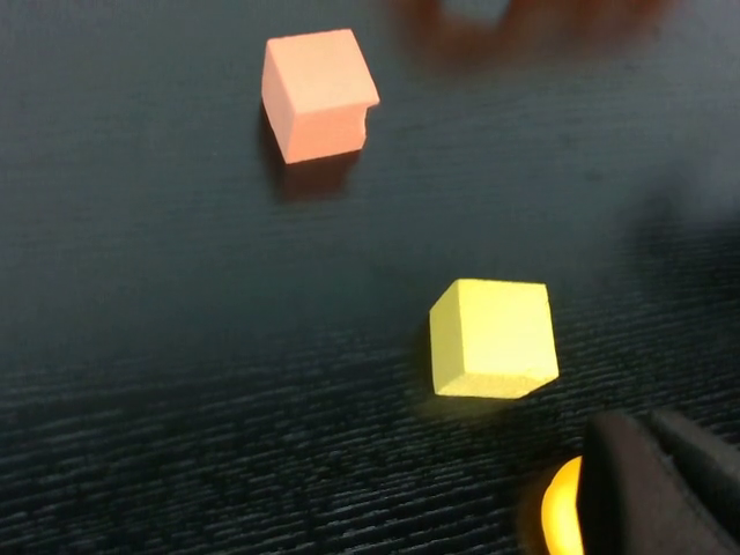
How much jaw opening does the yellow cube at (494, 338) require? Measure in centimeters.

5.0 centimeters

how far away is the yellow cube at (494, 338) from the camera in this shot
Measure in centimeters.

25.7 centimeters

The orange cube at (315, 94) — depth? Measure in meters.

0.285 meters

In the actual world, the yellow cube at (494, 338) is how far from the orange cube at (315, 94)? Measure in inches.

4.8 inches

